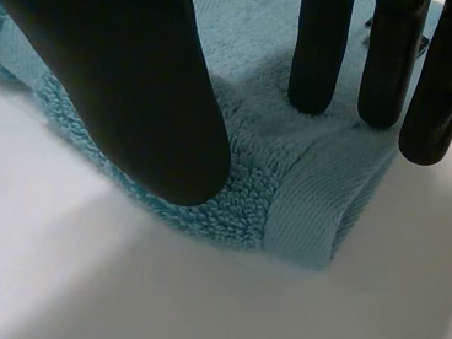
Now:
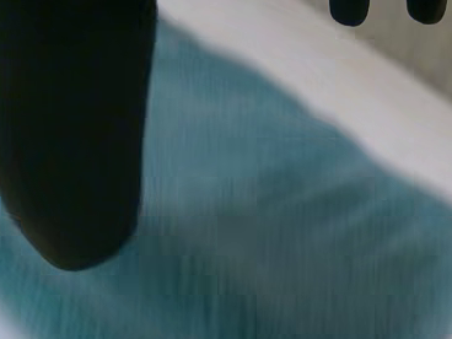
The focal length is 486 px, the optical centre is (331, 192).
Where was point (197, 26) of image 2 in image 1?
out of view
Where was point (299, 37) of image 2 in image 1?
out of view
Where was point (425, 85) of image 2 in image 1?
out of view
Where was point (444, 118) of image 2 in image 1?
out of view
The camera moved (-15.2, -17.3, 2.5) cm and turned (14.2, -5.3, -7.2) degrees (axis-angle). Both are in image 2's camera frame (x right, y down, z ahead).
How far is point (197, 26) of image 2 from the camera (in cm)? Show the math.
Match in image 1: out of view, so can't triangulate
Depth by eye ≈ 53.9 cm
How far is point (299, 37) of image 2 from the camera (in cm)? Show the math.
Match in image 1: out of view, so can't triangulate
Depth by eye ≈ 61.8 cm
